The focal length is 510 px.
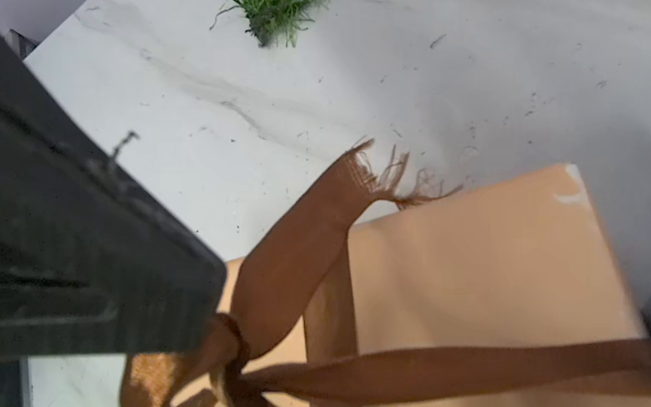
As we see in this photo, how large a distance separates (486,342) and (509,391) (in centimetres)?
1.3

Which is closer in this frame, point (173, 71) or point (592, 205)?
point (592, 205)

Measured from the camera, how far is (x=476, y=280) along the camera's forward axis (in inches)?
6.16

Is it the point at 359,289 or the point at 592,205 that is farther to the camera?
the point at 359,289

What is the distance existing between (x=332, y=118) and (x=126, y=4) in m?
0.25

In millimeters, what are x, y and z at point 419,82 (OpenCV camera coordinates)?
(48, -59, 264)

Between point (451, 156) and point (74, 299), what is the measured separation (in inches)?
7.62

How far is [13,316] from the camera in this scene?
0.08 meters

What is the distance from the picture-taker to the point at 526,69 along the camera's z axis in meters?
0.24

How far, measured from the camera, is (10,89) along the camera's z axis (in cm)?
7.4

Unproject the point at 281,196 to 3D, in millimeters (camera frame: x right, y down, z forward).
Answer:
(-26, -4, 278)

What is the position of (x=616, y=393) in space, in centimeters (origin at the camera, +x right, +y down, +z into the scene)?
(7.1, 4.3, 13.3)

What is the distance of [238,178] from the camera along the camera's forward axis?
296 millimetres

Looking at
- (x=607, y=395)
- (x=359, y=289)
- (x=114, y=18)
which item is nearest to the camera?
(x=607, y=395)

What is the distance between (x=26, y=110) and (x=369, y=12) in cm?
24.9

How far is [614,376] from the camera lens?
0.13 meters

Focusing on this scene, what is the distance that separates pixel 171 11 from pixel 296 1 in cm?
12.6

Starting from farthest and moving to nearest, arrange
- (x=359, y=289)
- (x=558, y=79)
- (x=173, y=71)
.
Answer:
(x=173, y=71) → (x=558, y=79) → (x=359, y=289)

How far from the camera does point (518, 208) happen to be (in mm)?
158

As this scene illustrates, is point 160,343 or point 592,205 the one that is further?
point 592,205

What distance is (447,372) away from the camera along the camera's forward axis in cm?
14.3

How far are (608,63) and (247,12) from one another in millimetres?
210

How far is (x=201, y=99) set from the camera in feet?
1.09
